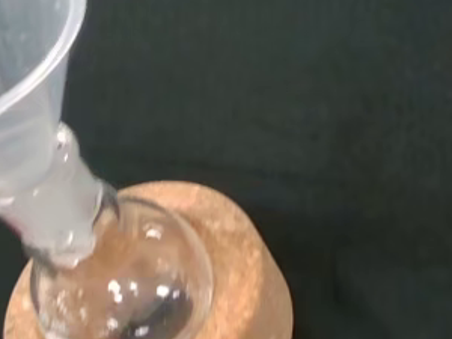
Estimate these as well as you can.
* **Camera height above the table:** 23.2 cm
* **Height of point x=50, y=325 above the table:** 4.0 cm
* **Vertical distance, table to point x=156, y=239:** 4.8 cm
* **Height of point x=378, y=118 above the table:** 0.0 cm
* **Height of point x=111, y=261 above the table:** 5.5 cm
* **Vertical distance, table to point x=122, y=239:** 5.6 cm
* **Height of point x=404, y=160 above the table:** 0.0 cm
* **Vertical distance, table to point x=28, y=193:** 9.5 cm
